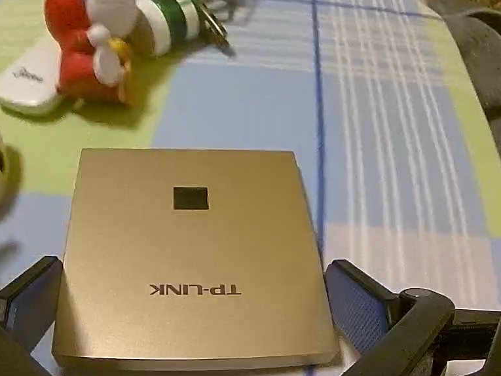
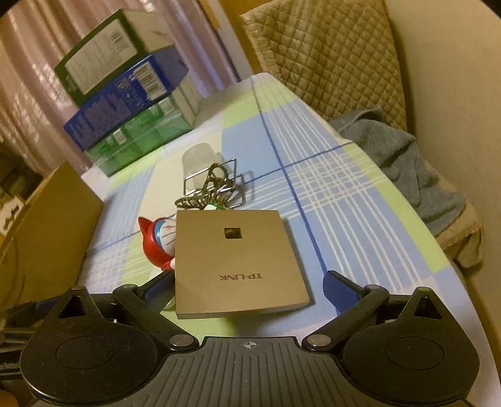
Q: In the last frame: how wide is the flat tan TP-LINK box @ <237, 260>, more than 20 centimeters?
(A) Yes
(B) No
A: B
